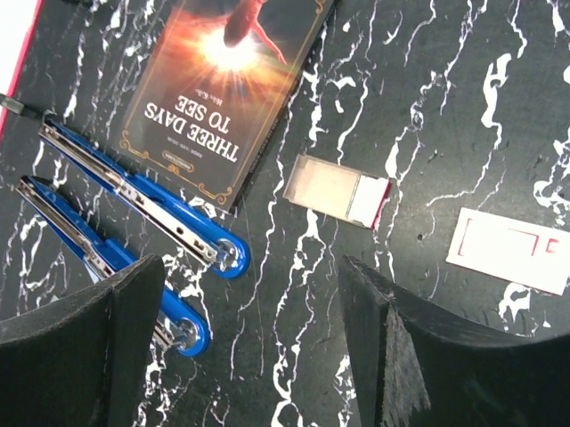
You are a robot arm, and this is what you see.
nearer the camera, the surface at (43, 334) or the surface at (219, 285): The surface at (43, 334)
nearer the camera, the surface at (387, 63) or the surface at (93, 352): The surface at (93, 352)
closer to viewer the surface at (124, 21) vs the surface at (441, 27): The surface at (441, 27)
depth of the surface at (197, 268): 354 millimeters
